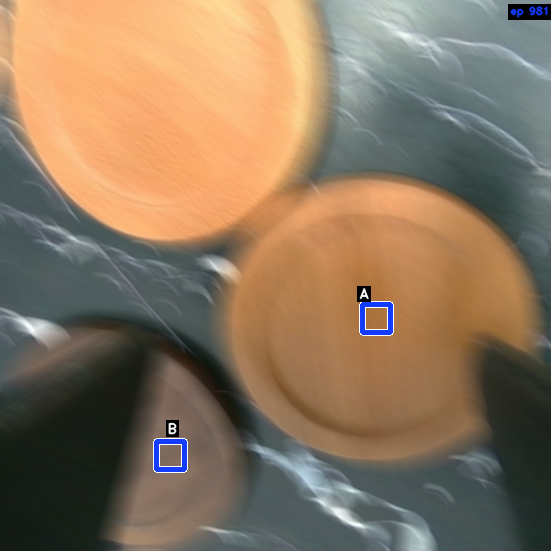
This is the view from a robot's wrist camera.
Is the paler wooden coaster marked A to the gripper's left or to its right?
Right.
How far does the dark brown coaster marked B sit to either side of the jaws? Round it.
Left: 2 inches.
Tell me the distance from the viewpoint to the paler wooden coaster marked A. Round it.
6 inches.
